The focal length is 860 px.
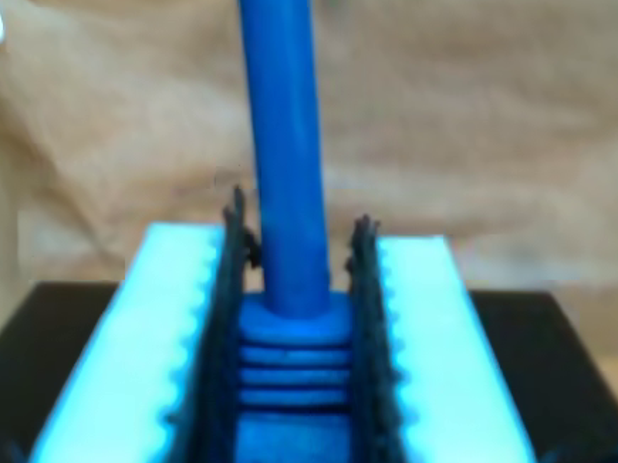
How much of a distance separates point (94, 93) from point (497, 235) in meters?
0.20

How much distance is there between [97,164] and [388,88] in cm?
13.8

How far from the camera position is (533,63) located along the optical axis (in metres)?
0.38

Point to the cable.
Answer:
(279, 129)

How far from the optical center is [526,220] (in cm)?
42.3

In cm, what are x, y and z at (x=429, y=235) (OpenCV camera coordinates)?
(6.0, 0.2, 42.9)

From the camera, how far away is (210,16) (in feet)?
1.22

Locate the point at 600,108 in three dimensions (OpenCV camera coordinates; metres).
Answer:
(0.131, -0.055, 0.391)

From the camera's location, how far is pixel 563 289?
442mm

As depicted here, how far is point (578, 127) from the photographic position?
0.40 meters

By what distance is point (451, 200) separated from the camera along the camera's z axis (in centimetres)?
41.9

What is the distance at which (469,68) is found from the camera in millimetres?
382

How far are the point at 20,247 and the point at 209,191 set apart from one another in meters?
0.10

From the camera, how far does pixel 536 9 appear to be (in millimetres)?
366

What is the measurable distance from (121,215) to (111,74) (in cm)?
7.0
